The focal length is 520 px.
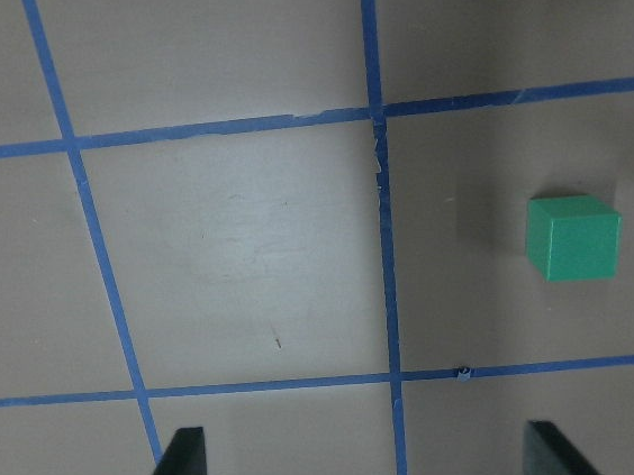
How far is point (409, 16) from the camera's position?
367 millimetres

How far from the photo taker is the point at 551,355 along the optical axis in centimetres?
45.8

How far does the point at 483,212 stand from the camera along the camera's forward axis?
415 mm

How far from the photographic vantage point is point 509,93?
1.254ft

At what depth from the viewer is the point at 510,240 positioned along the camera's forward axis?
0.422 m

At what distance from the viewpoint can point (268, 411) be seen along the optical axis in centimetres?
49.3

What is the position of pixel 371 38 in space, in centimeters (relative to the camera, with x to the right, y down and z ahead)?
(3.9, -14.1, 37.3)

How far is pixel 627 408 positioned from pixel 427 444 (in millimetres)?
186

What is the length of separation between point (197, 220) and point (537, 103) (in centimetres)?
27.7

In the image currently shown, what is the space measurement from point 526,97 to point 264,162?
0.658 ft

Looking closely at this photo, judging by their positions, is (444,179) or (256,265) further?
(256,265)

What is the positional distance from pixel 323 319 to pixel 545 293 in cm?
19.0

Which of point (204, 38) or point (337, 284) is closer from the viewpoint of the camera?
point (204, 38)

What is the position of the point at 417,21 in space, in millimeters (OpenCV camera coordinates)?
(70, -151, 368)

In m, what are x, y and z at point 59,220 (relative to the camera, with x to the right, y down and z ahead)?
(-0.214, -0.014, 0.433)

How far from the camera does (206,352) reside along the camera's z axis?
18.62 inches

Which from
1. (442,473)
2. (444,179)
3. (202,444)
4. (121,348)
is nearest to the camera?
(202,444)

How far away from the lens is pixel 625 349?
453 millimetres

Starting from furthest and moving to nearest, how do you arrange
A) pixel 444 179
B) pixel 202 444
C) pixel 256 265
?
pixel 256 265 > pixel 444 179 > pixel 202 444

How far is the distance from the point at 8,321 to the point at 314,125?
32.9 centimetres

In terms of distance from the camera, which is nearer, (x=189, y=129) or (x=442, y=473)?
(x=189, y=129)

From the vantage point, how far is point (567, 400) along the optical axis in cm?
47.4

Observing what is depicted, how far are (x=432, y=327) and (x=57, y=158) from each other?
13.33 inches
